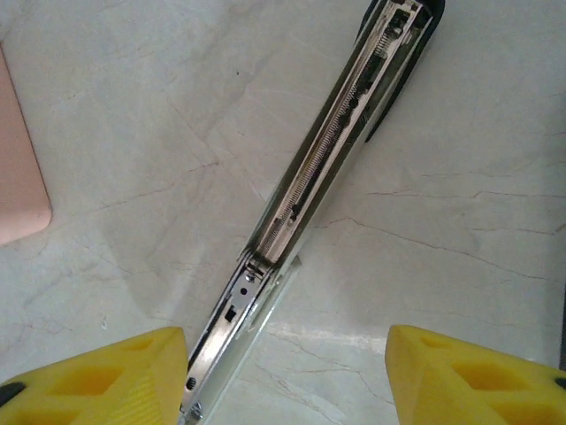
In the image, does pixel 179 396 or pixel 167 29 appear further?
pixel 167 29

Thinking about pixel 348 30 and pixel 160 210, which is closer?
pixel 348 30

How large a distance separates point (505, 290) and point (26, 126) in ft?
1.090

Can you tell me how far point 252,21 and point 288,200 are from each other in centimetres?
10.1

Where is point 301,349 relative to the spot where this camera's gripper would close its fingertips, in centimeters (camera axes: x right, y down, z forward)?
(1.2, 4.4, 11.0)

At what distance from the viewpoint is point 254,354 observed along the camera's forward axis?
8.50 inches

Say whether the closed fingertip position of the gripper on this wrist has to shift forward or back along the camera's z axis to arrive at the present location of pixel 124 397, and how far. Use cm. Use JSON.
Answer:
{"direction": "back", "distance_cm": 3.3}

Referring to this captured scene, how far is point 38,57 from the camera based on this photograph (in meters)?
0.248

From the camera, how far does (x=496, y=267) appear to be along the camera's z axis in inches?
6.26

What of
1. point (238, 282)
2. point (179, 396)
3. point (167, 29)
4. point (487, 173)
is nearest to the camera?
point (179, 396)

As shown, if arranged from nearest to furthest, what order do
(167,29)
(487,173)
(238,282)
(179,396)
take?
(179,396), (487,173), (238,282), (167,29)

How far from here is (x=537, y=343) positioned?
0.516 feet

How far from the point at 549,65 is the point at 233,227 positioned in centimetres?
16.9

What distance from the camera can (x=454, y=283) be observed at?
16.7 cm

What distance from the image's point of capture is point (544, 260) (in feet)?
0.498

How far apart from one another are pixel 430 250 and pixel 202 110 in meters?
0.147

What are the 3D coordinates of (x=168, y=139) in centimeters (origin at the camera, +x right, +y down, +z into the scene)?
(-6.9, -4.6, 21.7)

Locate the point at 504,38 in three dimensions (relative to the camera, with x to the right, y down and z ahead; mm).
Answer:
(95, -74, 146)

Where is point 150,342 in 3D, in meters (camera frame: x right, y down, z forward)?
(-0.030, 0.030, 0.080)

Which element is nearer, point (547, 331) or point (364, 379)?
point (547, 331)

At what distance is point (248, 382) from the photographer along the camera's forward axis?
220 mm

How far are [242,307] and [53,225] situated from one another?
0.184 m

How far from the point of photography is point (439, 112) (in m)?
0.159

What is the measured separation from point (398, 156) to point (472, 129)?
3.3cm

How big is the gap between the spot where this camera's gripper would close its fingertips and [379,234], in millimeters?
101

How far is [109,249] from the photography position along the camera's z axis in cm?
24.9

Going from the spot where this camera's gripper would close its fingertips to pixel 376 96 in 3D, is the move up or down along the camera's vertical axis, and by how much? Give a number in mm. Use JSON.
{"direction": "up", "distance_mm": 84}
